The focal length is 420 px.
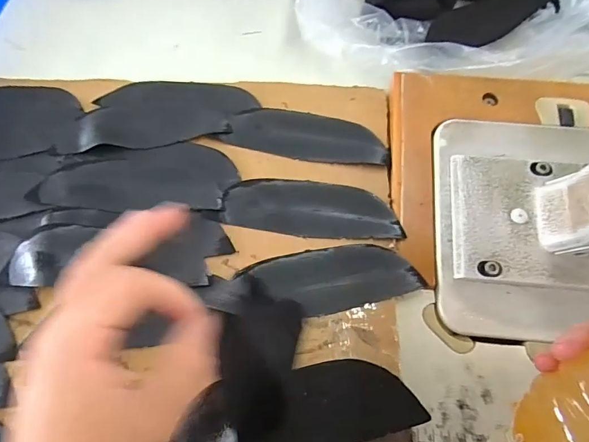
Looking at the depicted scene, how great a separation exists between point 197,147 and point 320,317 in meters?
0.178

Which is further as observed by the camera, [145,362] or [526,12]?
[526,12]

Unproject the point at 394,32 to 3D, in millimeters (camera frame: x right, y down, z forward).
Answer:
(100, -187, 425)

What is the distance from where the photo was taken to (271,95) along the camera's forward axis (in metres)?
0.387

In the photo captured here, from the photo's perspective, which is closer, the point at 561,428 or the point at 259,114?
the point at 561,428

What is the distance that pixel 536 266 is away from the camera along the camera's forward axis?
304mm

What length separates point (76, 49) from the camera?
1.437 feet

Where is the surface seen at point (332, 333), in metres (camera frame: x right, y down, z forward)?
(0.026, 0.078, 0.289)

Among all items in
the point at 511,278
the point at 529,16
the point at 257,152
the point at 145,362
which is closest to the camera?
the point at 145,362

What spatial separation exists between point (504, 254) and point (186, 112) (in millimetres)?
285

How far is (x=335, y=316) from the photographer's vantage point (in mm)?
295

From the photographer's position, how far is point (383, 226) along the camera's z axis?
32.6 cm

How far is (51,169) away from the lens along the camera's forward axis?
346mm

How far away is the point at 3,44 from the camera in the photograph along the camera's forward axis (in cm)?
43.7

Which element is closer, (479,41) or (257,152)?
(257,152)

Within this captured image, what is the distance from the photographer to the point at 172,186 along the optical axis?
1.104 feet

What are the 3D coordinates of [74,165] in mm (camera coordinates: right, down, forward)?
(-184, -46, 349)

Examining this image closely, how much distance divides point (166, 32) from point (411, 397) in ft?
1.369

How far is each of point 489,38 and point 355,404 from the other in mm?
377

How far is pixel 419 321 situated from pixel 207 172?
203 mm

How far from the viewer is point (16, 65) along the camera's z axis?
42.5 cm

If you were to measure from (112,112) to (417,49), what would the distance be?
28.2cm

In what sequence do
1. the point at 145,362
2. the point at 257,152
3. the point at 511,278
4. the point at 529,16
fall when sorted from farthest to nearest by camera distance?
the point at 529,16 → the point at 257,152 → the point at 511,278 → the point at 145,362
